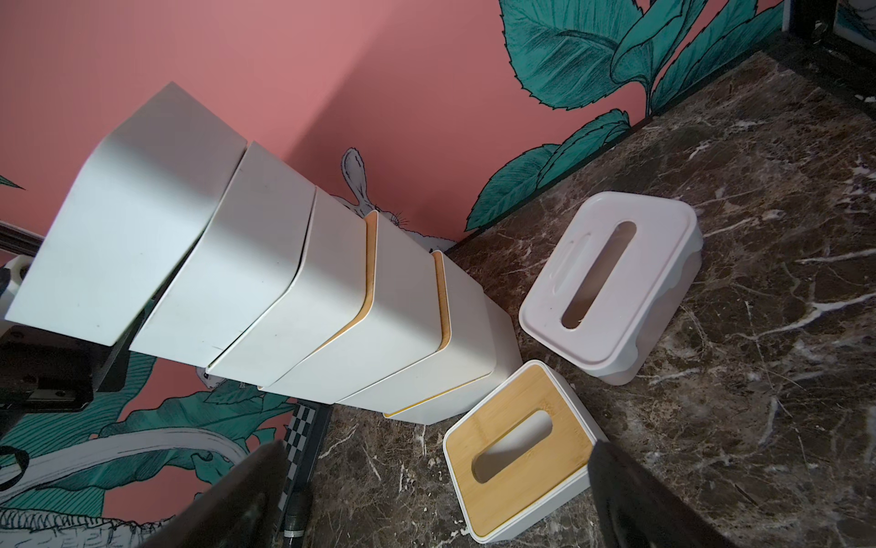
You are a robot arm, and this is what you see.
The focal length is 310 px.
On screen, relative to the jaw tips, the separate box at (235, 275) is higher.
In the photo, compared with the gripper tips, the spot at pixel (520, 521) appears lower.
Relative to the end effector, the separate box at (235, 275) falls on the left.
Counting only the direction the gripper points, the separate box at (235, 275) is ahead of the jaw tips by 124 millimetres.
